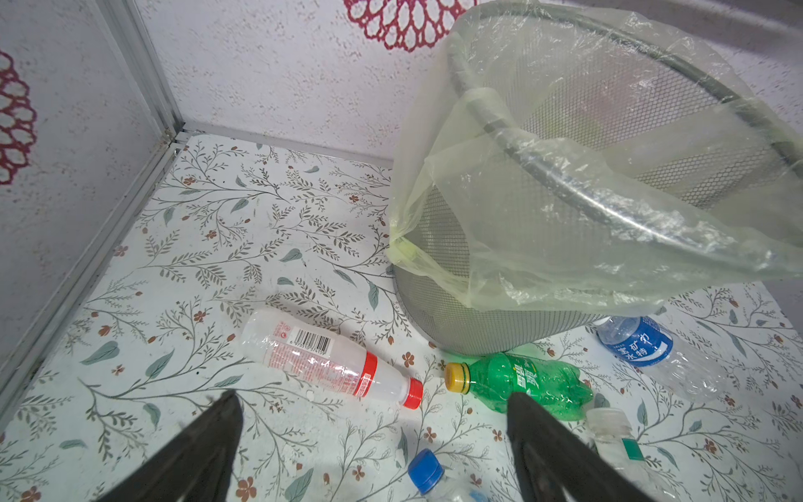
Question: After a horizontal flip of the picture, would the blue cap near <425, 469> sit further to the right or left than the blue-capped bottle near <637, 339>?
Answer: right

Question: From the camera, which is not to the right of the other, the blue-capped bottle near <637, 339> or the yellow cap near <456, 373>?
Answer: the yellow cap

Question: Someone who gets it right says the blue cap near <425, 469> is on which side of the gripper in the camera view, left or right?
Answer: right

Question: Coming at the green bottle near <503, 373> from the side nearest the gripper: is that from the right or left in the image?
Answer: left

